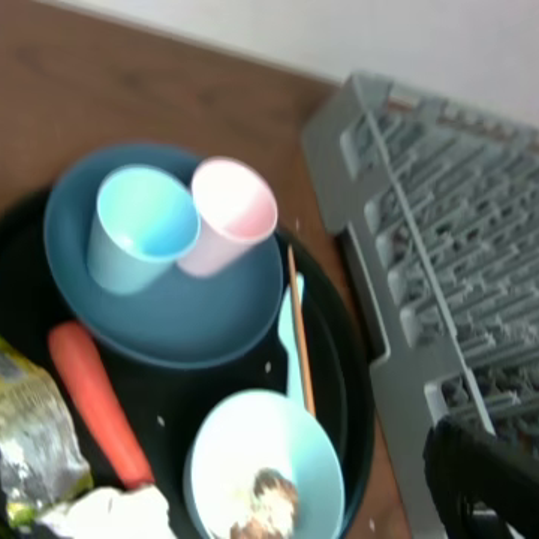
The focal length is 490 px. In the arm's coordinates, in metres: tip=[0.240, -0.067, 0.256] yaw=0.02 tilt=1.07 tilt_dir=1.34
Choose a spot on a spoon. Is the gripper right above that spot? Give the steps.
Spoon: pixel (289, 339)
Spot straight below the gripper: (20, 529)
Offset right in the picture ≈ 0.202 m
Offset up in the picture ≈ 0.161 m
Picture right, in the arm's axes = (cos(yaw), sin(yaw)) = (cos(0.02), sin(0.02)) = (1.000, 0.020)
Picture up, in the arm's axes = (-sin(yaw), cos(yaw)) = (-0.020, 1.000)
Move = offset right × picture right + offset up × picture up = 0.202 × (1.000, 0.020) + 0.161 × (-0.020, 1.000) = (0.199, 0.165) m
Target = tip + move = (0.240, -0.067) + (0.199, 0.165) = (0.439, 0.098) m
Length of the move = √(0.199² + 0.165²) = 0.259 m
Lined up (within 0.02 m)? 0.259 ≥ 0.02, so no
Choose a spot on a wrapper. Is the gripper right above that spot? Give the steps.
Wrapper: pixel (24, 427)
Spot straight below the gripper: (20, 529)
Offset right in the picture ≈ -0.013 m
Offset up in the picture ≈ 0.051 m
Picture right, in the arm's axes = (cos(yaw), sin(yaw)) = (cos(0.02), sin(0.02)) = (1.000, 0.020)
Picture up, in the arm's axes = (-sin(yaw), cos(yaw)) = (-0.020, 1.000)
Move = offset right × picture right + offset up × picture up = -0.013 × (1.000, 0.020) + 0.051 × (-0.020, 1.000) = (-0.014, 0.051) m
Target = tip + move = (0.240, -0.067) + (-0.014, 0.051) = (0.226, -0.016) m
Length of the move = √((-0.014)² + 0.051²) = 0.053 m
Lined up (within 0.02 m)? 0.053 ≥ 0.02, so no
